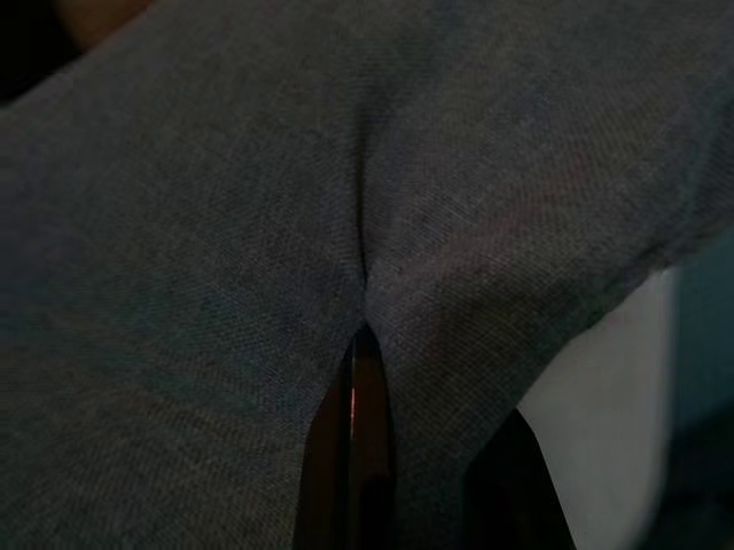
What's the distance to the point at (262, 232) from the camera position? Round it.
Answer: 11 centimetres
Let me know the depth of the point at (99, 401). Round it.
Answer: 11 centimetres
Can you tell how far the cloth @ (288, 206) is from the camera? Round it.
Answer: 11 centimetres
